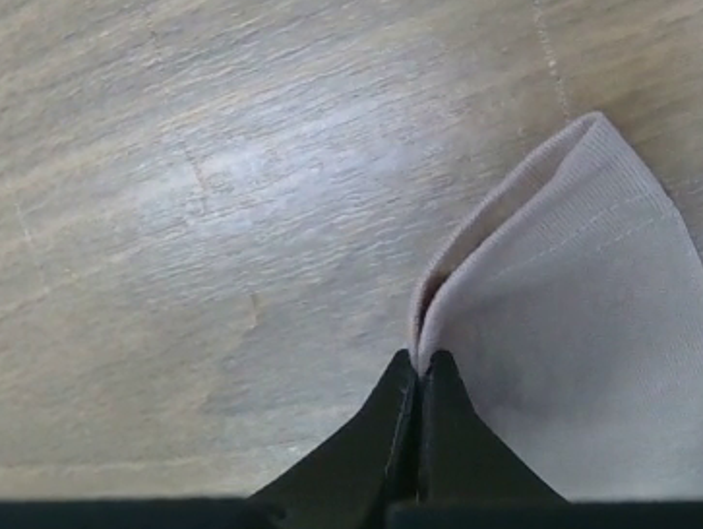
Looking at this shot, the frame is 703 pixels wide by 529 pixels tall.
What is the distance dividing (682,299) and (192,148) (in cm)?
9.8

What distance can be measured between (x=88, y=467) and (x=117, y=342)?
36mm

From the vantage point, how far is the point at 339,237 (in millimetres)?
150

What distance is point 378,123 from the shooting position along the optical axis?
141mm

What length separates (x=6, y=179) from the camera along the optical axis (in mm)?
172

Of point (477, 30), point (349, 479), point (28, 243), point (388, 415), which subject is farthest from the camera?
point (28, 243)

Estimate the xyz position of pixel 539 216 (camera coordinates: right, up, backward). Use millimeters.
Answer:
(34, 9, -134)

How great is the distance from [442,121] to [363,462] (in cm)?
6.8

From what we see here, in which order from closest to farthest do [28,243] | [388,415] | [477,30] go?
[388,415], [477,30], [28,243]

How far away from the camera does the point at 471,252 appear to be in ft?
0.463

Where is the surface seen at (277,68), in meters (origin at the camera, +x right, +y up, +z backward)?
(-0.013, 0.036, -0.144)

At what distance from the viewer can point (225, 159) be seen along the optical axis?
0.153 metres

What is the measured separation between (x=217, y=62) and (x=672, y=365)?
4.03 inches

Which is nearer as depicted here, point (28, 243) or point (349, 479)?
point (349, 479)

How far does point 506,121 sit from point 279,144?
0.144 feet

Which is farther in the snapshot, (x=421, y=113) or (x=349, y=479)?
(x=421, y=113)

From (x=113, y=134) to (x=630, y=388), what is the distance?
11.4 centimetres

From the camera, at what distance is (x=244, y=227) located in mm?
156

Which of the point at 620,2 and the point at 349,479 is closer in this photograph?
the point at 349,479

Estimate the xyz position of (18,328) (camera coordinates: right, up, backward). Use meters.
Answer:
(-0.075, -0.015, -0.184)

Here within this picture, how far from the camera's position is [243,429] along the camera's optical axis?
0.172 m

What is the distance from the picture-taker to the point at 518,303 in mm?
141

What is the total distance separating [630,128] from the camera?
126 millimetres
